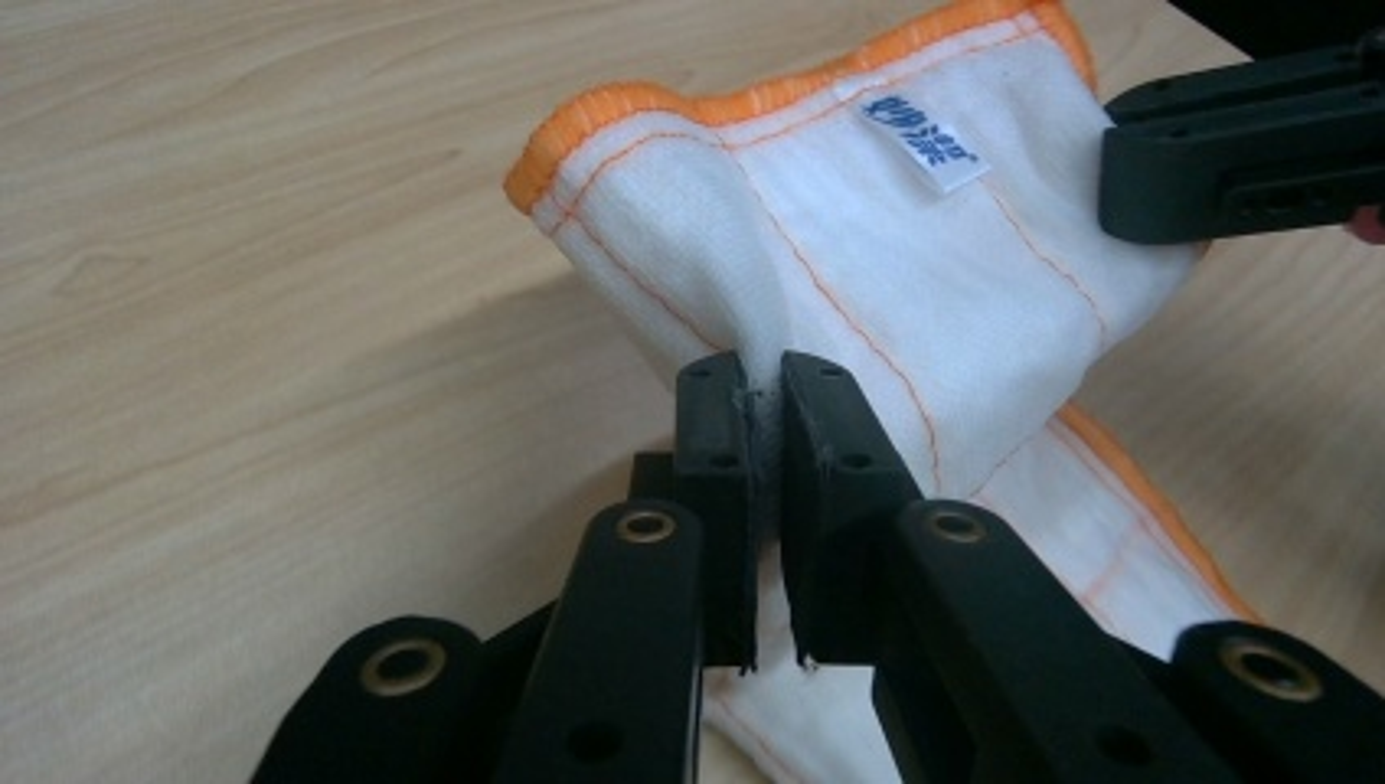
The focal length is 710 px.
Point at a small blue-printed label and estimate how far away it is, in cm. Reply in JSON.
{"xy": [893, 112], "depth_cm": 13.8}
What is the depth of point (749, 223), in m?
0.10
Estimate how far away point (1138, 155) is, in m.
0.12
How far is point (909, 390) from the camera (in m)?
0.11
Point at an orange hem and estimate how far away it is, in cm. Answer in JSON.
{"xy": [612, 102], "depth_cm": 9.8}
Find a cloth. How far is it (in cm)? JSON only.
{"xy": [837, 213], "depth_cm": 12.2}
